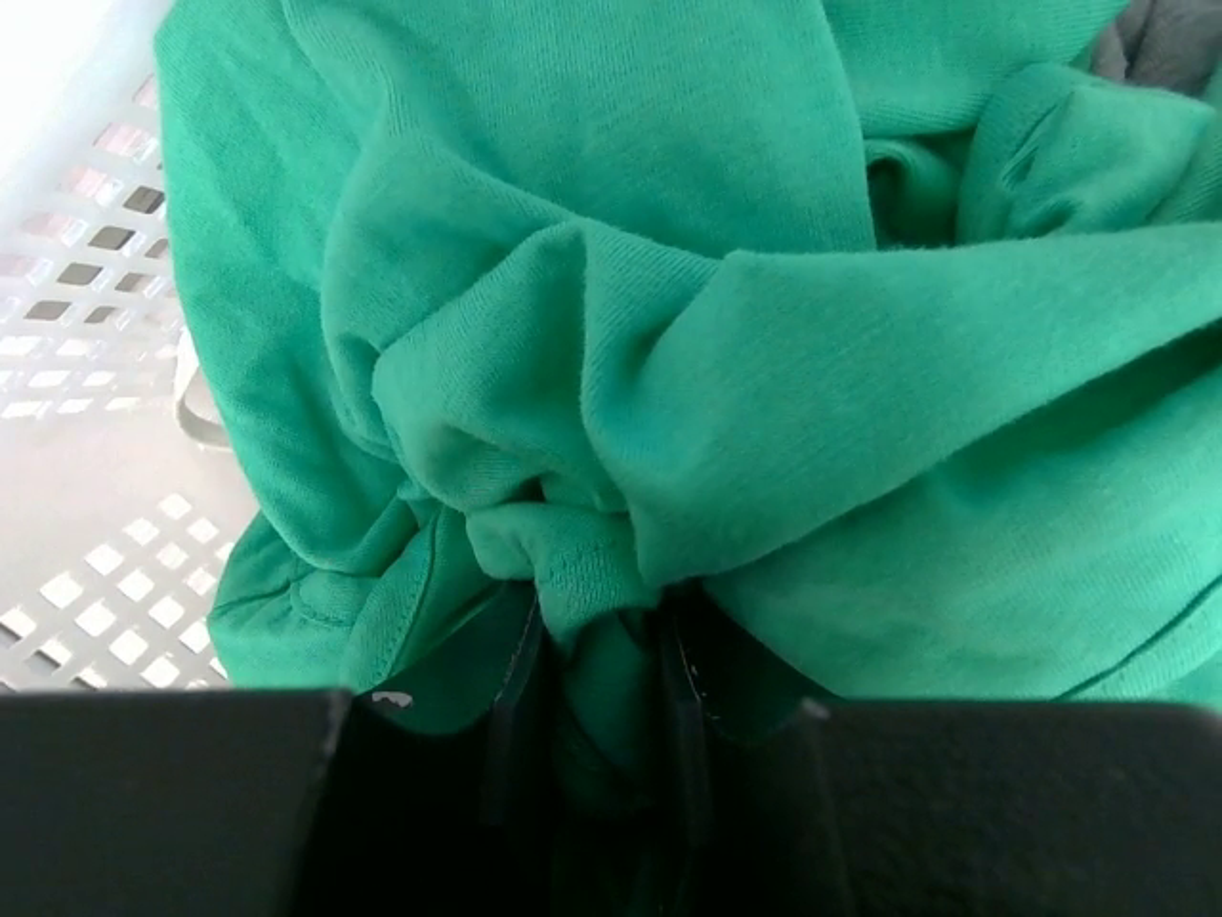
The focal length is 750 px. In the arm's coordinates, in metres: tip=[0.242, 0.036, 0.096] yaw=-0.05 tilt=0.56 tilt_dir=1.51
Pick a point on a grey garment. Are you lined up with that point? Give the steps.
Grey garment: pixel (1165, 42)
Spot straight below the gripper: (607, 556)
Error right in the image ≈ 0.092 m
Error up in the image ≈ 0.092 m
Image right, in the arm's axes = (cos(yaw), sin(yaw)) = (cos(-0.05), sin(-0.05)) = (0.999, -0.050)
Image up, in the arm's axes = (-sin(yaw), cos(yaw)) = (0.050, 0.999)
Move = error right × image right + error up × image up = 0.092 × (0.999, -0.050) + 0.092 × (0.050, 0.999) = (0.097, 0.087) m
Target = tip + move = (0.242, 0.036) + (0.097, 0.087) = (0.339, 0.123) m
Distance to move = √(0.097² + 0.087²) = 0.130 m
Lined up (within 0.02 m)? 0.130 ≥ 0.02, so no
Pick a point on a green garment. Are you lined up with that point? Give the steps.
Green garment: pixel (812, 306)
Spot straight below the gripper: (607, 556)
Error right in the image ≈ 0.024 m
Error up in the image ≈ 0.054 m
Image right, in the arm's axes = (cos(yaw), sin(yaw)) = (cos(-0.05), sin(-0.05)) = (0.999, -0.050)
Image up, in the arm's axes = (-sin(yaw), cos(yaw)) = (0.050, 0.999)
Move = error right × image right + error up × image up = 0.024 × (0.999, -0.050) + 0.054 × (0.050, 0.999) = (0.027, 0.053) m
Target = tip + move = (0.242, 0.036) + (0.027, 0.053) = (0.269, 0.089) m
Distance to move = √(0.027² + 0.053²) = 0.059 m
Lined up (within 0.02 m)? 0.059 ≥ 0.02, so no
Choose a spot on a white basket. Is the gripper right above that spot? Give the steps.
White basket: pixel (125, 516)
Spot straight below the gripper: (607, 556)
Error right in the image ≈ -0.133 m
Error up in the image ≈ -0.012 m (measured in the arm's xy plane; from this camera angle, the point appears above the landing spot)
Image right, in the arm's axes = (cos(yaw), sin(yaw)) = (cos(-0.05), sin(-0.05)) = (0.999, -0.050)
Image up, in the arm's axes = (-sin(yaw), cos(yaw)) = (0.050, 0.999)
Move = error right × image right + error up × image up = -0.133 × (0.999, -0.050) + (-0.012) × (0.050, 0.999) = (-0.133, -0.005) m
Target = tip + move = (0.242, 0.036) + (-0.133, -0.005) = (0.109, 0.031) m
Distance to move = √((-0.133)² + (-0.005)²) = 0.133 m
Lined up (within 0.02 m)? 0.133 ≥ 0.02, so no
